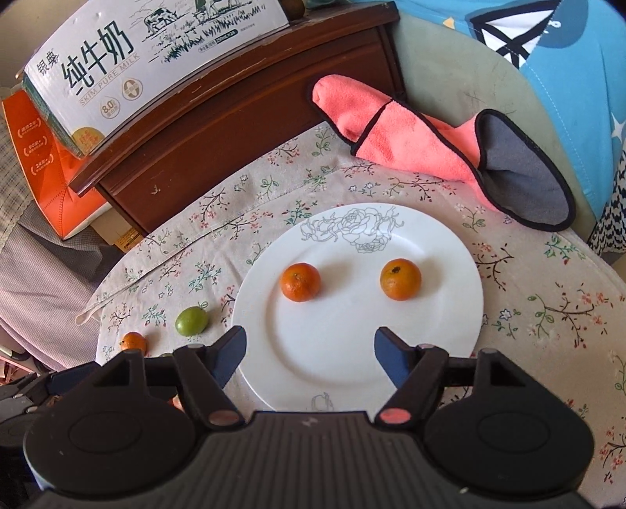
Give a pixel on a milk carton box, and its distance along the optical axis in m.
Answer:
(149,51), 0.267 m

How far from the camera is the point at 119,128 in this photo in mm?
307

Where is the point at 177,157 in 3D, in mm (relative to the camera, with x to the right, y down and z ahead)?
(-176, -142, 346)

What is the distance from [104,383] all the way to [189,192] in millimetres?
370

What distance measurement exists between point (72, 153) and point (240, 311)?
1.314 feet

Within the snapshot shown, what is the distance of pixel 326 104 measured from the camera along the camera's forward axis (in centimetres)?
33.0

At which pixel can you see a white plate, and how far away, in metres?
(352, 372), 0.200 metres

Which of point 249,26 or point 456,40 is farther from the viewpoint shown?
point 249,26

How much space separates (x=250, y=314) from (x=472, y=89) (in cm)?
33.6

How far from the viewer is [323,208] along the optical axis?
1.083 feet

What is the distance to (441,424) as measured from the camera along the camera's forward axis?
0.05m

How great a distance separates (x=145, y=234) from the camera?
418 millimetres

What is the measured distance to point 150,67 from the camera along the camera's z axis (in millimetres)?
283

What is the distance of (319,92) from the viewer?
1.062 feet

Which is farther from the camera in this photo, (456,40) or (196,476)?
(456,40)

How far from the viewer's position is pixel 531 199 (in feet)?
0.71

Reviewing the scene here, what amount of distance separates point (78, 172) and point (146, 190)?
11.5cm

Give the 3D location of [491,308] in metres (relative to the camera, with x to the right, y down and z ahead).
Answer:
(0.140, 0.034, 0.190)

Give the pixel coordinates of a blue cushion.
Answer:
(556,59)
